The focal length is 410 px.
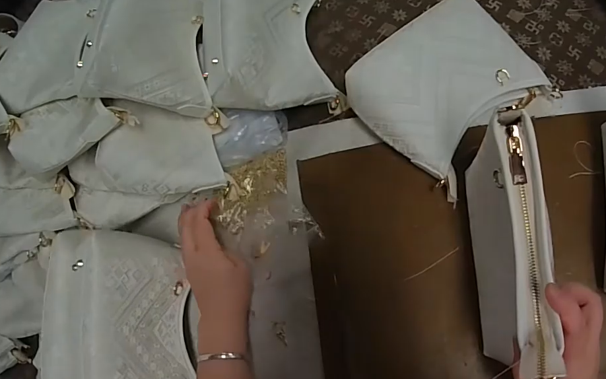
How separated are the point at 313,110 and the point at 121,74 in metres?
0.249

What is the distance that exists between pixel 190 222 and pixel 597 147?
47.3 cm

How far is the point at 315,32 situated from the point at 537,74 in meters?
0.314

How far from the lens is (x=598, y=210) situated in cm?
36.3

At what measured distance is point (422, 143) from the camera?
1.374ft

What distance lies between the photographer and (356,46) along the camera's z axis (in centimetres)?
53.7

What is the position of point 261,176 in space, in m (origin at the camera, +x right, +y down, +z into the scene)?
(-0.051, -0.016, 0.497)

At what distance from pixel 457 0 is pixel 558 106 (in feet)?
0.585

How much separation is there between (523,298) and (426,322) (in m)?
0.144

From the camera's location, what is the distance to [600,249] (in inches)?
13.81

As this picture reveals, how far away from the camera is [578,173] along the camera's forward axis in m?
0.386

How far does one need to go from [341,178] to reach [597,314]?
31.0 cm

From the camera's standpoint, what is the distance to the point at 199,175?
1.521ft

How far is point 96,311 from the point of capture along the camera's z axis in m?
0.352

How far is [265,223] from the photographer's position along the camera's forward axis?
0.481m

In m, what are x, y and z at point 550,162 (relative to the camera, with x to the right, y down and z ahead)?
(0.283, -0.040, 0.406)

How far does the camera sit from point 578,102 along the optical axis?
1.359 feet

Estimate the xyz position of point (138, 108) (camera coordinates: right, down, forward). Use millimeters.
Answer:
(-188, -99, 437)
